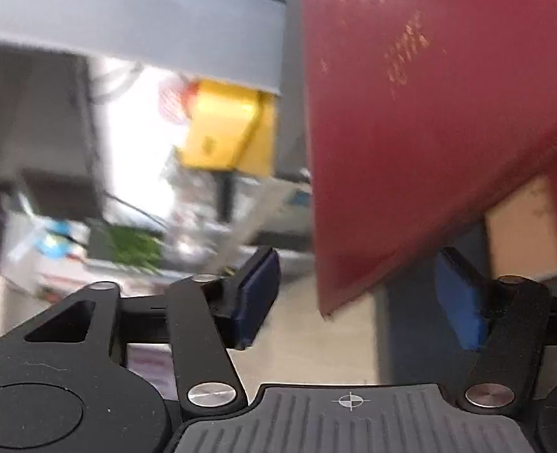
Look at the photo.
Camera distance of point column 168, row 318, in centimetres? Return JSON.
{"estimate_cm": 8.8}
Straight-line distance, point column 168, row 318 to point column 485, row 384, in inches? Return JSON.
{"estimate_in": 2.3}
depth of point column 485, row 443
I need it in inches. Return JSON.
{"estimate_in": 1.9}
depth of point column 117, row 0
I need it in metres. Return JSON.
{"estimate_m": 0.471}
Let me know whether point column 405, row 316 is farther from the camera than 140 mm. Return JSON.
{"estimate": true}
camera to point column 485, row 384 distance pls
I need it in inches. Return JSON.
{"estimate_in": 2.4}
